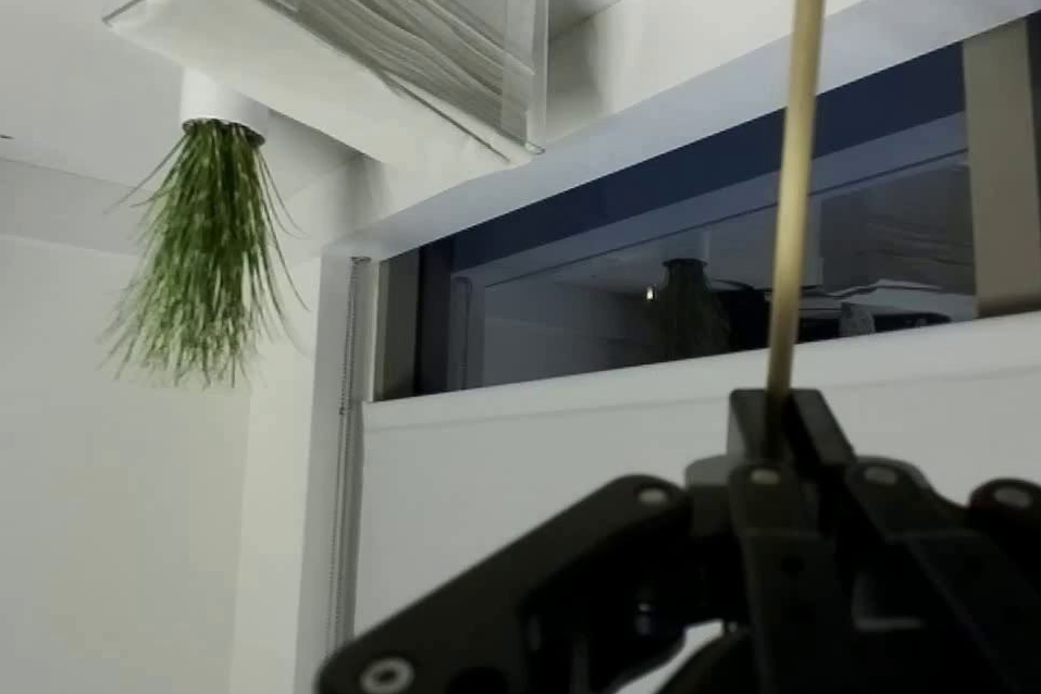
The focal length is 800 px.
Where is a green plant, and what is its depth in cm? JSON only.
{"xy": [201, 300], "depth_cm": 75.0}
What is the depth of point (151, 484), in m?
1.092
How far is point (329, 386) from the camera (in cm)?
107.4
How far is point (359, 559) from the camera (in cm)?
105.4
